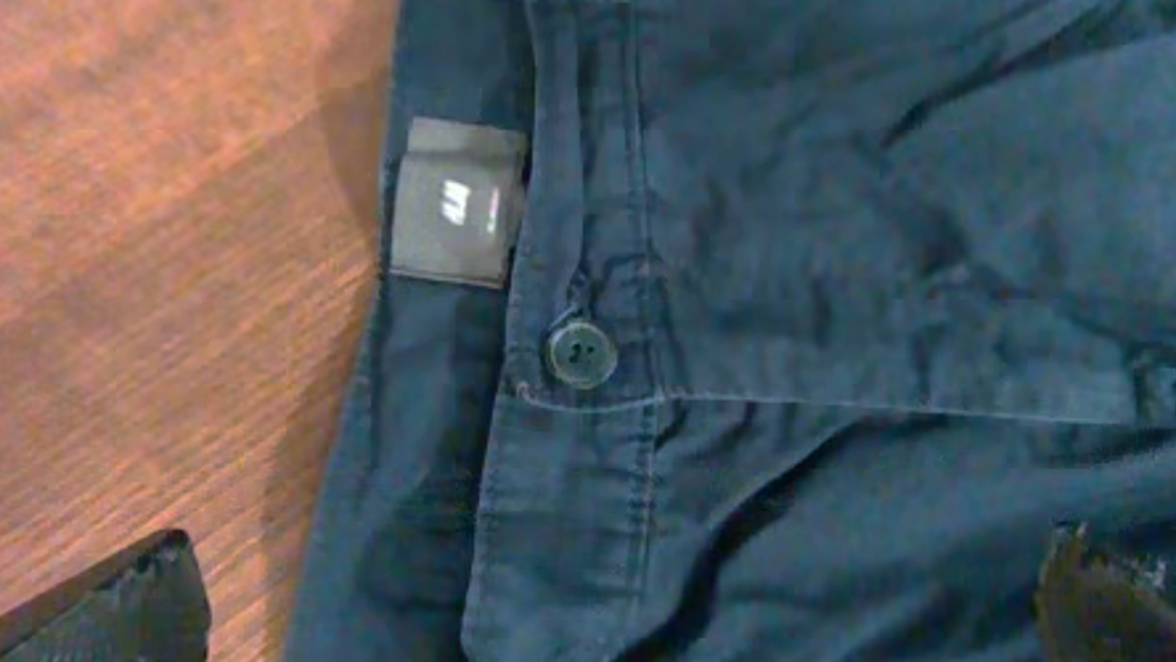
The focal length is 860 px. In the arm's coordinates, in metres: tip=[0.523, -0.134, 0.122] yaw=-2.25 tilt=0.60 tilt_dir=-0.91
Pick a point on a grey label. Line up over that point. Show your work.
Grey label: at (451, 205)
Where the gripper would land: (546, 465)
Offset right in the image ≈ -0.026 m
Offset up in the image ≈ 0.064 m
Image right, in the arm's axes = (cos(yaw), sin(yaw)) = (cos(-2.25), sin(-2.25)) = (-0.628, -0.778)
Image up, in the arm's axes = (-sin(yaw), cos(yaw)) = (0.778, -0.628)
Move = offset right × image right + offset up × image up = -0.026 × (-0.628, -0.778) + 0.064 × (0.778, -0.628) = (0.066, -0.020) m
Goal = tip + move = (0.523, -0.134) + (0.066, -0.020) = (0.589, -0.154) m
Length of the move = √(0.066² + (-0.020)²) = 0.069 m
Lined up already (within 0.02 m)? 0.069 ≥ 0.02, so no
